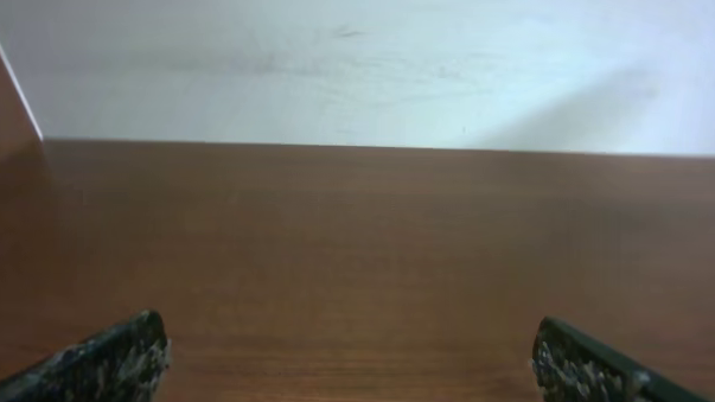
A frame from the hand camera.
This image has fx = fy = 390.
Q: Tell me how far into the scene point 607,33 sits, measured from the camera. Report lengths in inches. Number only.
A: 20.5
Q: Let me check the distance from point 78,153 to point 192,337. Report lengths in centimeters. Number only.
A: 45.8
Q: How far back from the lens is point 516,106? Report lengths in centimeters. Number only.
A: 57.9
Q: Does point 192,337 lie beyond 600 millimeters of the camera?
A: No.
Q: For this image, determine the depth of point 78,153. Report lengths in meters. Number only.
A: 0.589
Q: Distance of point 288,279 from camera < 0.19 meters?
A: No.
